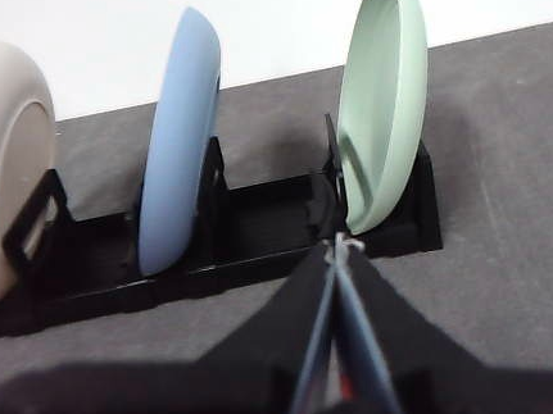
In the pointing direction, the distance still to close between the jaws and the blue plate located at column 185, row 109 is 8.4 in.
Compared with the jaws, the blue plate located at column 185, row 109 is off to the left.
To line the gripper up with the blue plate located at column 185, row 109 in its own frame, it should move 3.7 in to the left and 1.3 in down.
